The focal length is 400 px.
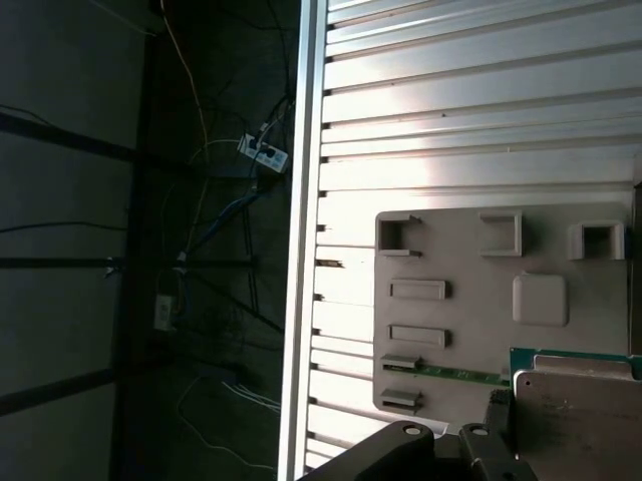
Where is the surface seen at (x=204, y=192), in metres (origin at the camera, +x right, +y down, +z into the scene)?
(-0.231, -0.106, 0.790)

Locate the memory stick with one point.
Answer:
[451,374]

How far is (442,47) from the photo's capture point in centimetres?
36.0

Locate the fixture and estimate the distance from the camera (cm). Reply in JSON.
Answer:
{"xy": [461, 242], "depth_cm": 26.8}

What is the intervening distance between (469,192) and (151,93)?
0.724m

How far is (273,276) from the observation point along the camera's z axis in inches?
30.18

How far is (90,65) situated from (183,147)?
0.240 metres

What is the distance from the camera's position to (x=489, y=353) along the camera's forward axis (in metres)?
0.260

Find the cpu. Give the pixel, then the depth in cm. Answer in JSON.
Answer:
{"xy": [577, 415], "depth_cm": 13.1}

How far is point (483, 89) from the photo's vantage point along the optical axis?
1.122ft

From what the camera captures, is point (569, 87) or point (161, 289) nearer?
point (569, 87)

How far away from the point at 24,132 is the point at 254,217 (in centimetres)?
44.1

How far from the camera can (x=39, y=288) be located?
0.746m

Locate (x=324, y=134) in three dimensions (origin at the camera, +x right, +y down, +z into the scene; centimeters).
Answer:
(0.4, -11.5, 41.1)

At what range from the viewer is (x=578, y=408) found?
0.131 m

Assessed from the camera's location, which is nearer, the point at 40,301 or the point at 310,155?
the point at 310,155

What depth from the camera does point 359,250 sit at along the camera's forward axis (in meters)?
0.388

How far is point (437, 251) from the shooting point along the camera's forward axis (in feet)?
0.907

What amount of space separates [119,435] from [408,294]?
77.0 cm

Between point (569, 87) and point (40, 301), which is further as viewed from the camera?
point (40, 301)
